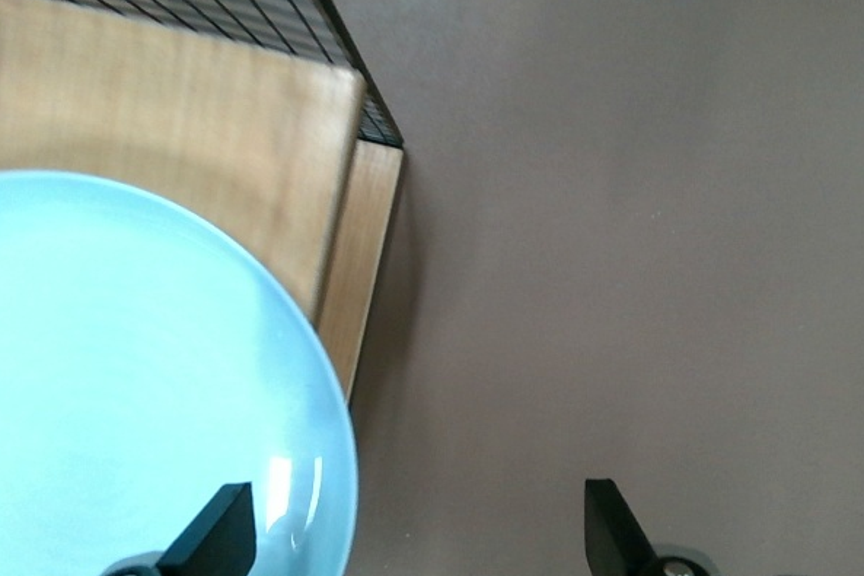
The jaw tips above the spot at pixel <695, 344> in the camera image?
No.
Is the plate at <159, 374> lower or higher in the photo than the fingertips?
The plate at <159, 374> is higher in the photo.
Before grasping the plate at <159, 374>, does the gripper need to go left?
Yes
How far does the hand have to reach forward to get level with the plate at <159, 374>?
Estimated 21 mm.
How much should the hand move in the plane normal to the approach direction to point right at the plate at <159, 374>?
Move 85 mm left and 29 mm up.
